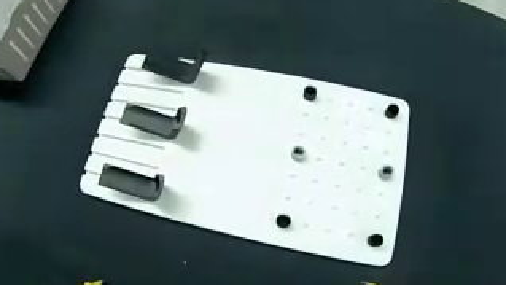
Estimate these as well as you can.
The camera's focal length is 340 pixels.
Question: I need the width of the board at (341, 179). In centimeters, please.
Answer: I'd say 15.8cm.

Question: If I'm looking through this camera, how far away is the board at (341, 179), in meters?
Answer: Around 0.282m.

